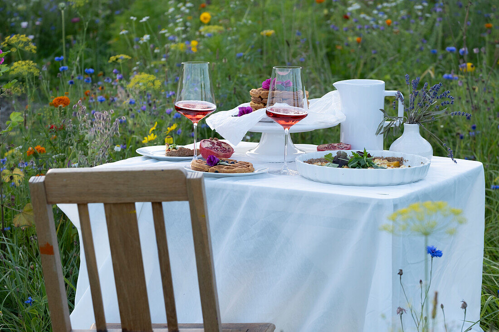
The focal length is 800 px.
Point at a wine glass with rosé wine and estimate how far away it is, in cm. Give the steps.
Pixel: (287, 103)
Endpoints: (286, 174), (287, 65)
Size in pixels = √((287 - 286)² + (174 - 65)²) = 109 px
Physical size ≈ 23.0 cm
Depth = focal length × physical size / size in pixels = 800 × 23.0 / 109 = 168.8 cm
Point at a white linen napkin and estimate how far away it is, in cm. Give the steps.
Pixel: (247, 121)
Endpoints: (208, 125), (340, 108)
Size in pixels = √((340 - 208)² + (125 - 108)²) = 133 px
Physical size ≈ 31.7 cm
Depth = focal length × physical size / size in pixels = 800 × 31.7 / 133 = 190.7 cm
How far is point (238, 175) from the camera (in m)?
1.710
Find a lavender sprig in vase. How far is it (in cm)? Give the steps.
Pixel: (419, 117)
Endpoints: (403, 151), (439, 83)
Size in pixels = √((439 - 403)² + (151 - 83)²) = 77 px
Physical size ≈ 17.9 cm
Depth = focal length × physical size / size in pixels = 800 × 17.9 / 77 = 186.0 cm
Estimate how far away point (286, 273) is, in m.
1.638
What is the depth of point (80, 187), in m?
1.371
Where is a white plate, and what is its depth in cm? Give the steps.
Pixel: (364, 173)
Endpoints: (297, 169), (428, 171)
Size in pixels = √((428 - 297)² + (171 - 169)²) = 131 px
Physical size ≈ 26.6 cm
Depth = focal length × physical size / size in pixels = 800 × 26.6 / 131 = 162.4 cm
